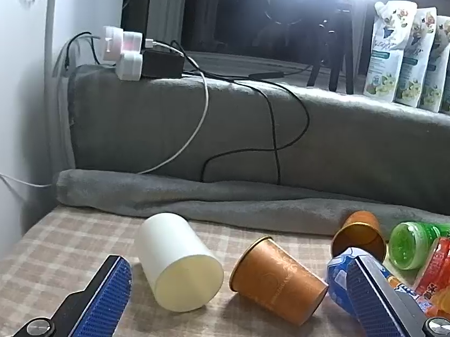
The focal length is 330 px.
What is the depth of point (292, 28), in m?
1.189
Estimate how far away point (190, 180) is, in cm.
51.9
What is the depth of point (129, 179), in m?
0.471
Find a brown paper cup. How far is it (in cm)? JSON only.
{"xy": [279, 288], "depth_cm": 30.2}
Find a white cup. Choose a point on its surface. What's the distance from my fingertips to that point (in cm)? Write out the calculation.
Where the fingertips would meet: at (239, 257), depth ≈ 13.1 cm
White cup: at (177, 263), depth ≈ 28.9 cm
Forward = object depth - fingertip depth = 28.9 - 13.1 = 15.8 cm
Right of the fingertips ≈ -5.6 cm
Down from the fingertips ≈ 4.9 cm
Straight-line distance = sqrt(forward^2 + right^2 + down^2) = sqrt(15.8^2 + (-5.6)^2 + 4.9^2) = 17.5 cm
